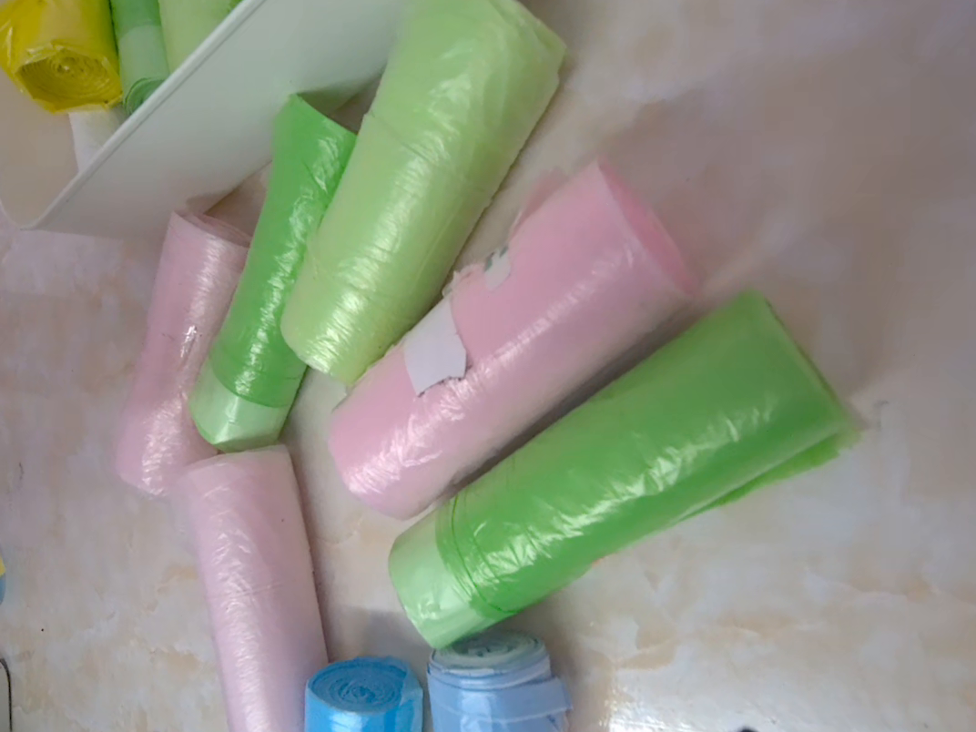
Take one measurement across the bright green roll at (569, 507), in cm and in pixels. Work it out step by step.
Actual size ≈ 14.5 cm
Endpoints: (405, 608), (810, 361)
Size in pixels = sqrt((810 - 405)^2 + (608 - 361)^2) = 474 px
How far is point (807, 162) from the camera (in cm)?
17.9
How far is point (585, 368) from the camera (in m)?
0.188
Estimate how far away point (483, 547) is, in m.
0.202
